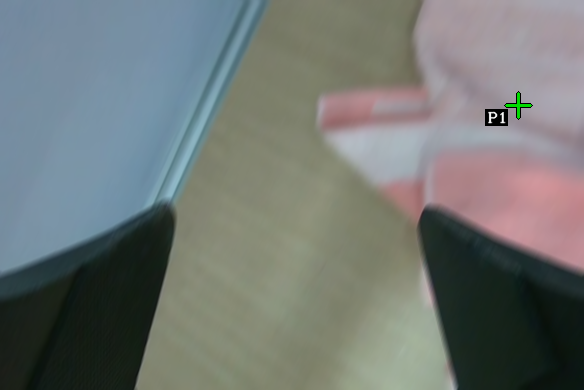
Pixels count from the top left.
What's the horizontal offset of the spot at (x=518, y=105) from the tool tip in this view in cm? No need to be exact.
19 centimetres to the right
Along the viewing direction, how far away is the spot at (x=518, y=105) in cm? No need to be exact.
~36 centimetres
